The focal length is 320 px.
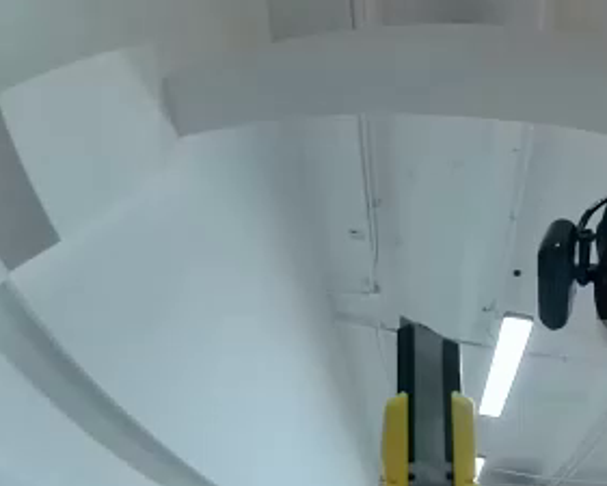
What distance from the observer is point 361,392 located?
127.21 inches

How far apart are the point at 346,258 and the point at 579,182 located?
5.467ft

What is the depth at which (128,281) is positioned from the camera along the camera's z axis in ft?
4.050

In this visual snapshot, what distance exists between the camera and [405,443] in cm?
7.7

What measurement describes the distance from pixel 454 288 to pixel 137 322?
203.7 cm

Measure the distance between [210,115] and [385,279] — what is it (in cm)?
179.8

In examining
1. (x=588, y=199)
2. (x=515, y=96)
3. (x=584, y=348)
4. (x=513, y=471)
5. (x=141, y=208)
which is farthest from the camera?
(x=513, y=471)

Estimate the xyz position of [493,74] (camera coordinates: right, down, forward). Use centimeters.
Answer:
(40.8, -43.0, 68.2)

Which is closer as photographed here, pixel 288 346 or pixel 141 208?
pixel 141 208

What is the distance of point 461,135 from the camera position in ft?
5.858

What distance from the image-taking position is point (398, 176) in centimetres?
209.8

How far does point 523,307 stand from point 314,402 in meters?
1.907

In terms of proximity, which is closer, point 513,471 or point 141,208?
point 141,208

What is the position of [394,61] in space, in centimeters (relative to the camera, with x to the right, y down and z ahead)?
(19.3, -46.3, 79.1)

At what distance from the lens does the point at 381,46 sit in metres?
0.789

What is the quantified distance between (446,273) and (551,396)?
189.9 cm

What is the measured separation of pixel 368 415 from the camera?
3485 mm

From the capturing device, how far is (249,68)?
3.227 ft

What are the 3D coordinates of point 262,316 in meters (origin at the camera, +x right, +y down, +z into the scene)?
(-0.247, 0.414, 1.938)

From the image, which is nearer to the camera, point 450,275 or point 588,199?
point 588,199

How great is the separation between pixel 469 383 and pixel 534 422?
1085 mm

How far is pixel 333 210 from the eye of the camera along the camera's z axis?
2.257 m

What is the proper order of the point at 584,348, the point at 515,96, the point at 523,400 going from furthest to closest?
the point at 523,400, the point at 584,348, the point at 515,96
